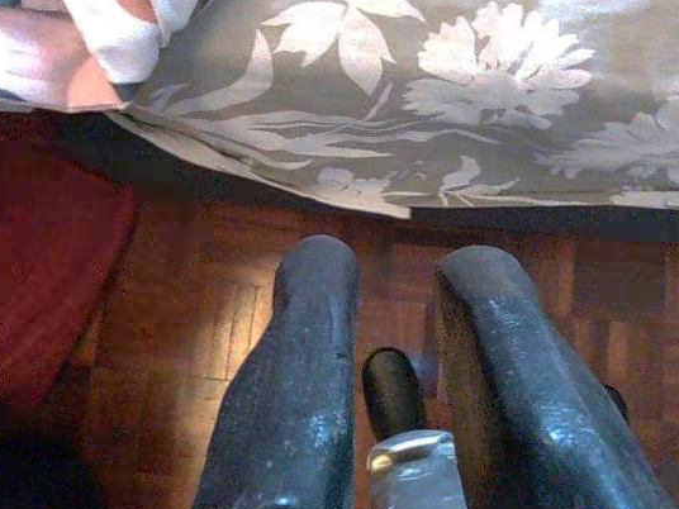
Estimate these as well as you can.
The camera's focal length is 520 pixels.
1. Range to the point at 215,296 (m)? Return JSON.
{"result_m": 0.686}
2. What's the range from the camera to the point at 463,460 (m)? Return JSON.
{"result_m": 0.083}
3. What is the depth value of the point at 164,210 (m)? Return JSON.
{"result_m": 0.695}
